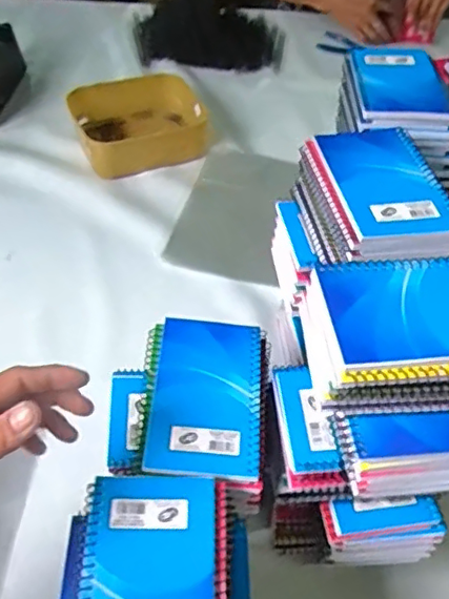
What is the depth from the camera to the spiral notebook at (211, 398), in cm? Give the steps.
Edge pixels: (230, 323), (230, 491)
Physical size parallel to the image plane ≈ 13.0 cm
Apparent size = 491 - 323 = 168 px
Focal length ≈ 600 px
Distance = focal length * physical size / apparent size = 600 * 13.0 / 168 = 46.4 cm
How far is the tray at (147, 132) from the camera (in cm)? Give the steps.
Edge pixels: (78, 137), (205, 108)
Physical size parallel to the image plane ≈ 20.1 cm
Apparent size = sqrt((205 - 78)^2 + (137 - 108)^2) = 130 px
Distance = focal length * physical size / apparent size = 600 * 20.1 / 130 = 92.8 cm
